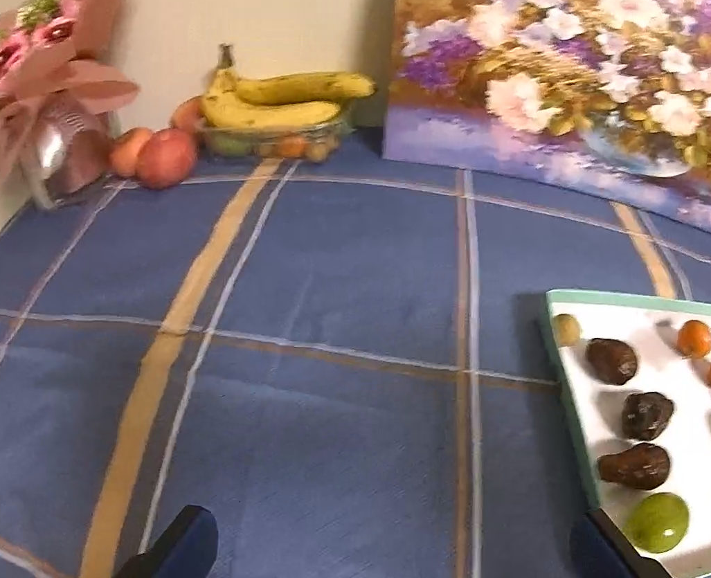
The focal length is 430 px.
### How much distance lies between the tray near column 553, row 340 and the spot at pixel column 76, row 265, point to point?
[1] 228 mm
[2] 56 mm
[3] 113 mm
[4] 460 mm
[4] 460 mm

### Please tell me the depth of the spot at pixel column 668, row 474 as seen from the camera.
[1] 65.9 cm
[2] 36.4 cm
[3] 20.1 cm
[3] 20.1 cm

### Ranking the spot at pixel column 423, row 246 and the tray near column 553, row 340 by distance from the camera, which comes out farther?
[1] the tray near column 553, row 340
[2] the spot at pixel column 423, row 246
[2] the spot at pixel column 423, row 246

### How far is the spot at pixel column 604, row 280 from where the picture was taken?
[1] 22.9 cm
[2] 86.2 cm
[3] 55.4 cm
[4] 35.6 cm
[4] 35.6 cm

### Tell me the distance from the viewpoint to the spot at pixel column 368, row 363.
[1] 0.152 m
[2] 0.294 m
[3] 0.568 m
[2] 0.294 m

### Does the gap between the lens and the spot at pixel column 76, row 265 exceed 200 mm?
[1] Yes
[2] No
[1] Yes

